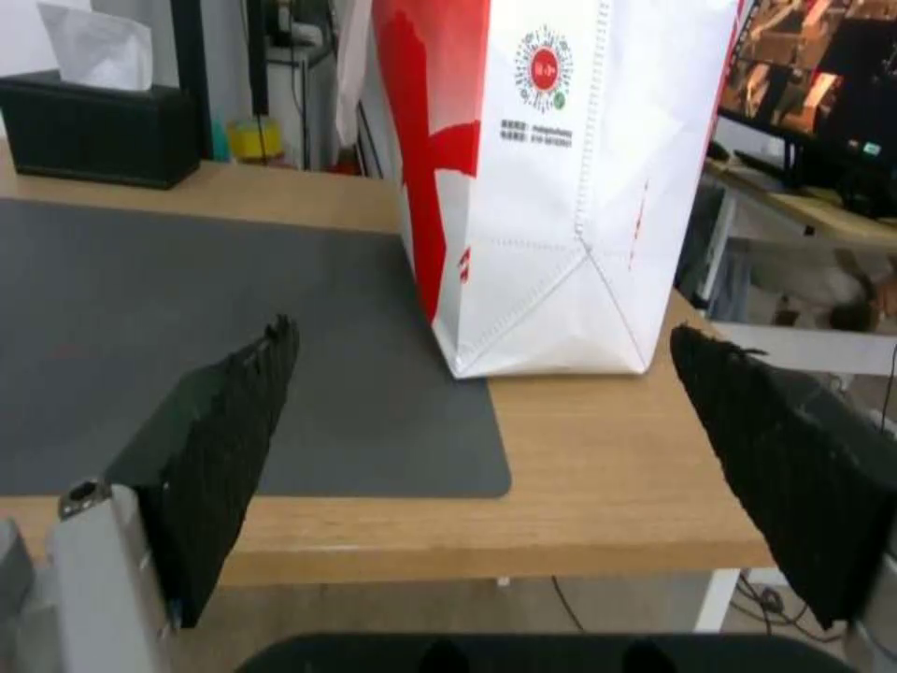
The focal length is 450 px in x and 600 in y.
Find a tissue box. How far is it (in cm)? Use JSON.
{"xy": [76, 132], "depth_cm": 62.0}
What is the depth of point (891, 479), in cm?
7.3
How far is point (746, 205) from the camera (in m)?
1.332
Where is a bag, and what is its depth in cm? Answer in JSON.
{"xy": [549, 132], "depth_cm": 35.8}
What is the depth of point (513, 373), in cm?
41.8
